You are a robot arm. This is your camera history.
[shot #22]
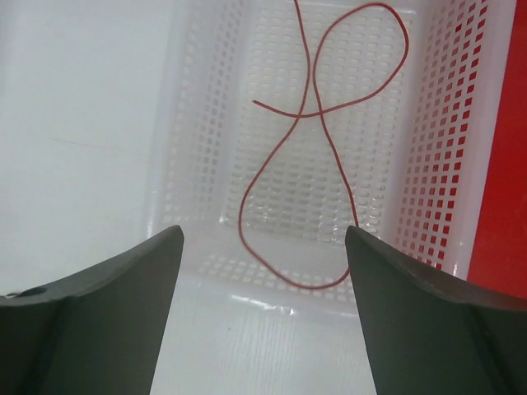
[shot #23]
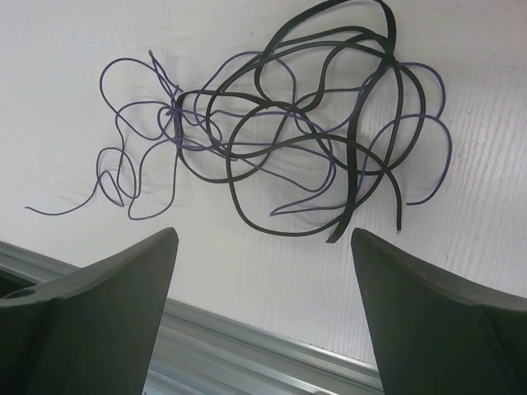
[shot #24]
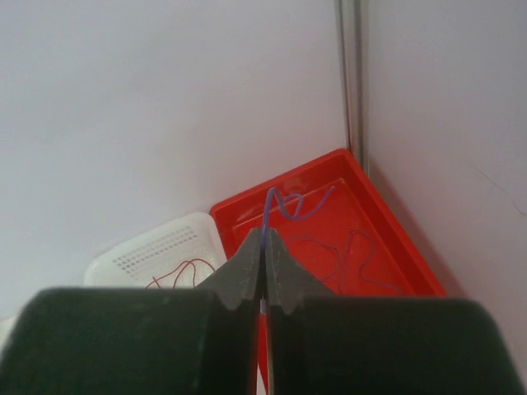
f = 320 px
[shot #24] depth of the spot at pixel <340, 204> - 632 millimeters
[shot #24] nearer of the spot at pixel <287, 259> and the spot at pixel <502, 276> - the spot at pixel <287, 259>
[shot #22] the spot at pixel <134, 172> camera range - 395 millimeters
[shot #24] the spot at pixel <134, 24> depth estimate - 328 millimeters
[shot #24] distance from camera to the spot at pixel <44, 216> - 500 millimeters
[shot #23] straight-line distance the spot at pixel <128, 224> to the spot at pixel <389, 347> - 315 millimeters
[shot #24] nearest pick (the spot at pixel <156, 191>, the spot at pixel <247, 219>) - the spot at pixel <156, 191>
